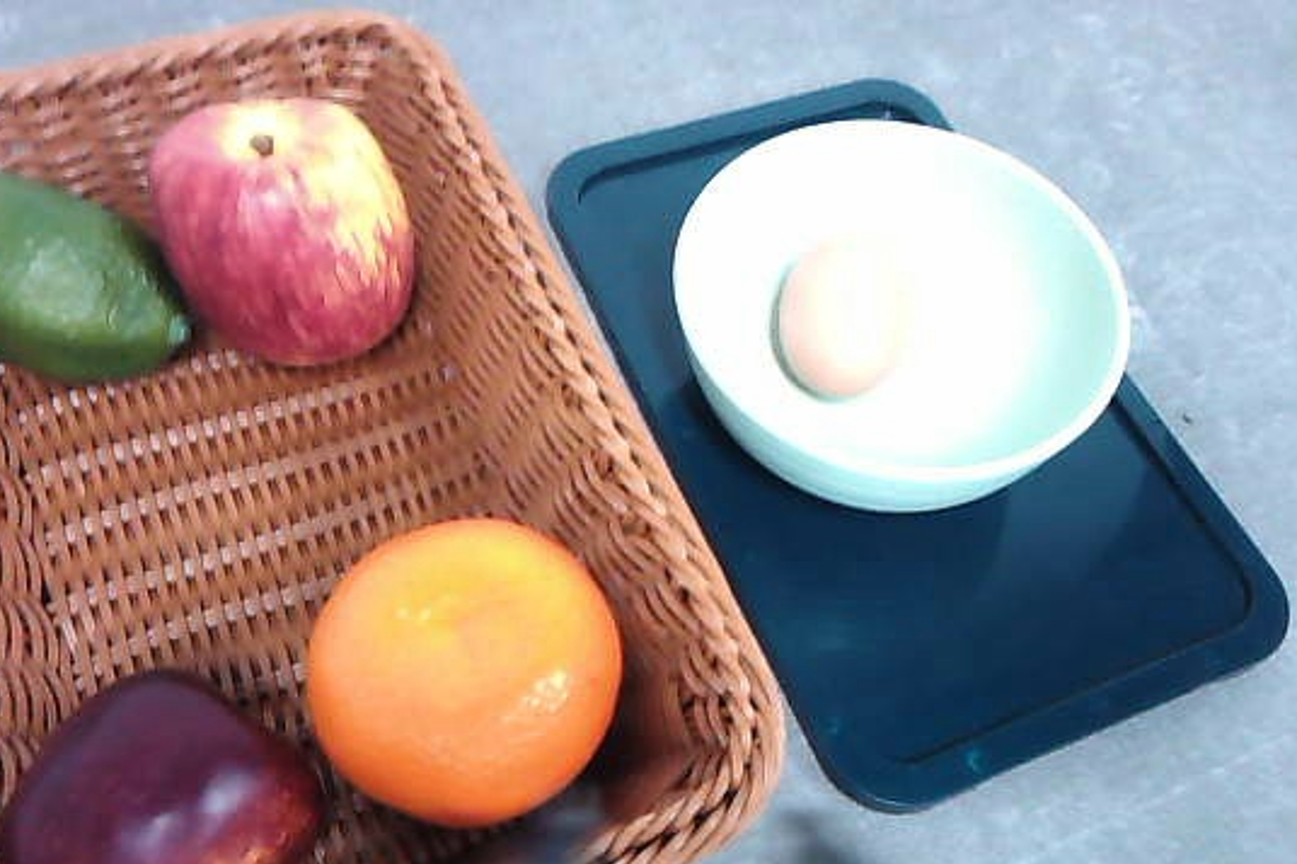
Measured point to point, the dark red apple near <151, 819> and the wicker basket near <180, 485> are 14 centimeters apart.
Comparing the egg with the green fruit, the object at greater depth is the egg.
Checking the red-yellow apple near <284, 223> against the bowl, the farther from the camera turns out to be the bowl.
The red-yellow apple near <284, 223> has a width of 7 centimeters.
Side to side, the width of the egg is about 5 centimeters.
